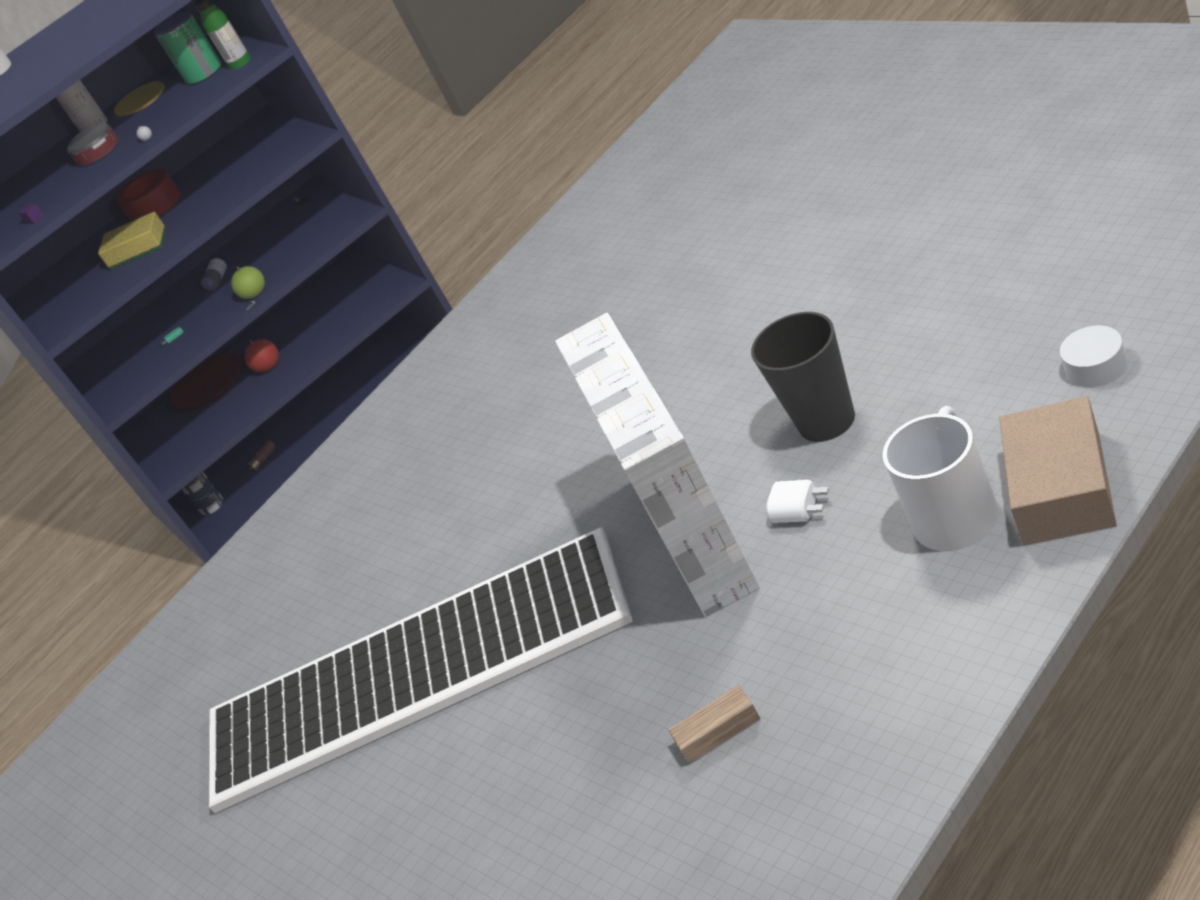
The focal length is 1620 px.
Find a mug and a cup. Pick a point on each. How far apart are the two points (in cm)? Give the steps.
Mug: at (947, 494), depth ≈ 134.2 cm
Cup: at (810, 381), depth ≈ 149.3 cm
Offset across the image ≈ 13.7 cm
Depth offset = 149.3 - 134.2 = 15.1 cm
Straight-line distance = sqrt(offset across the image^2 + depth offset^2) = sqrt(13.7^2 + 15.1^2) = 20.4 cm
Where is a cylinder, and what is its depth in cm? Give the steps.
Location: (1093, 356)
Edges: (1063, 365), (1123, 347)
Size in pixels = sqrt((1123 - 1063)^2 + (365 - 347)^2) = 63 px
True size ≈ 5.4 cm
Depth = focal length * true size / size in pixels = 1620 * 5.4 / 63 = 138.9 cm
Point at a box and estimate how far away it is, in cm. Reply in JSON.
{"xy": [658, 464], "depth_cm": 133.9}
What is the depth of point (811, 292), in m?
1.73
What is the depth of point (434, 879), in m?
1.35
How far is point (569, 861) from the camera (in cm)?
130.8
